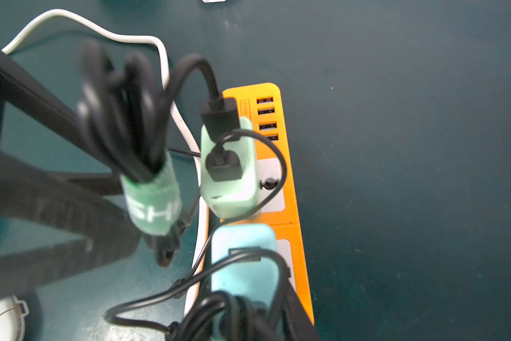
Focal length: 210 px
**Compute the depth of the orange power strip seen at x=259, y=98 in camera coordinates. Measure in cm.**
15.6 centimetres.

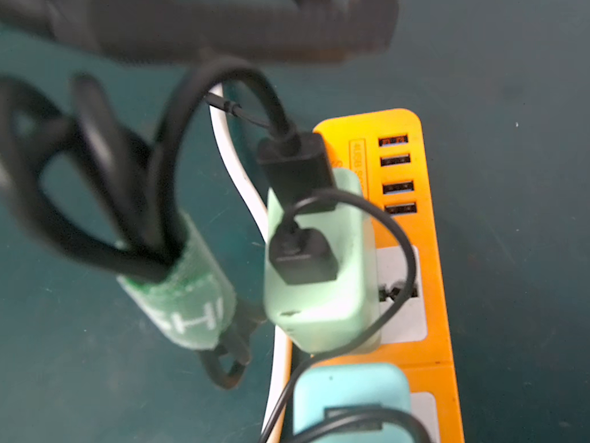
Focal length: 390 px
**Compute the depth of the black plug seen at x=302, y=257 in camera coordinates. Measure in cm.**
9.7 centimetres.

